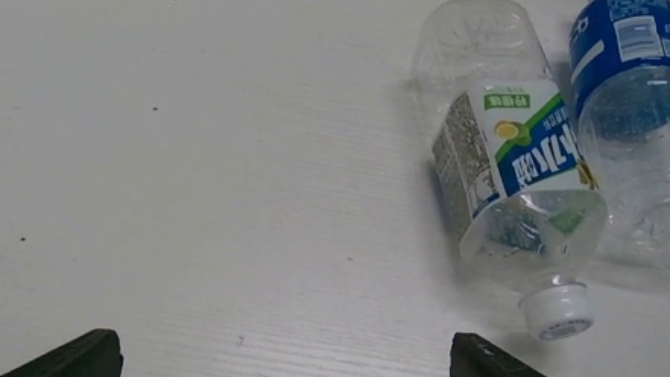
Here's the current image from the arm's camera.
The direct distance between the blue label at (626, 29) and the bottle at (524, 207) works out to 15.2 cm.
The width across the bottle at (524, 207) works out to 6.9 cm.
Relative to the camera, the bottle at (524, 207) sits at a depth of 27.7 cm.
